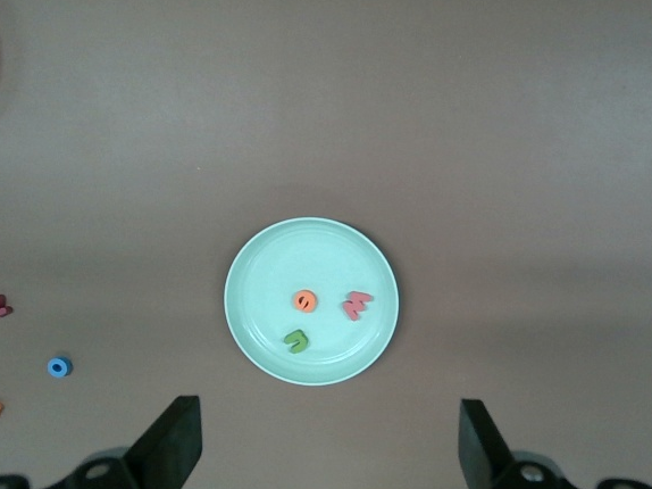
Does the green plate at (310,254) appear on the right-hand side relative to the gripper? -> No.
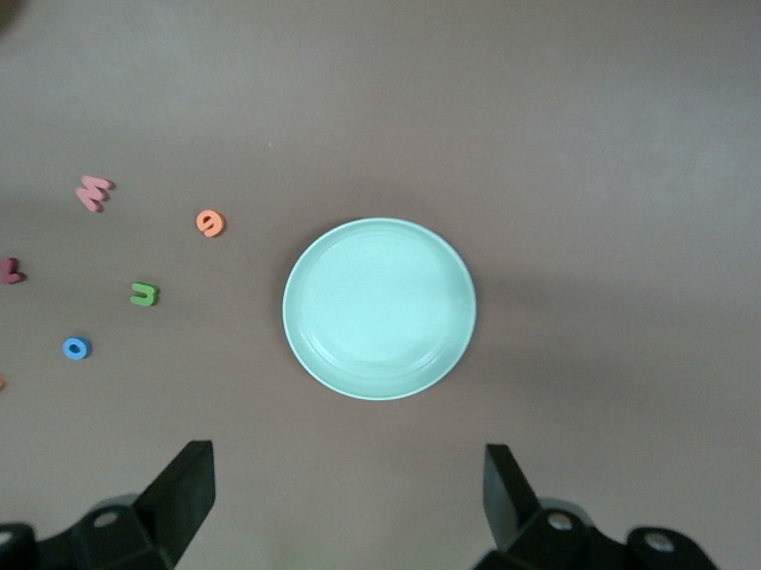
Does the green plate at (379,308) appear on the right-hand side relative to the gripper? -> Yes.
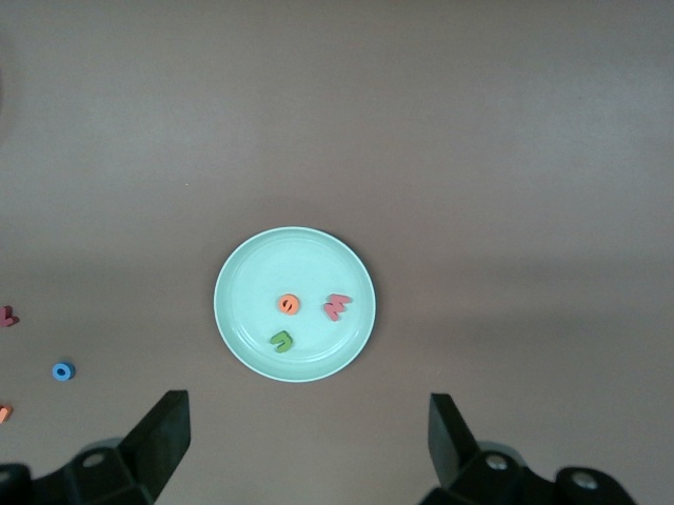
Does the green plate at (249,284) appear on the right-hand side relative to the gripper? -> No.
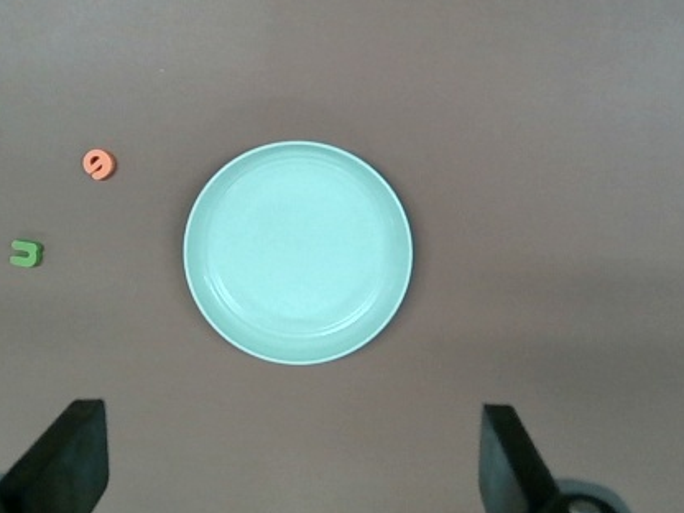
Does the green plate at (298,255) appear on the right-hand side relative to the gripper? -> No.
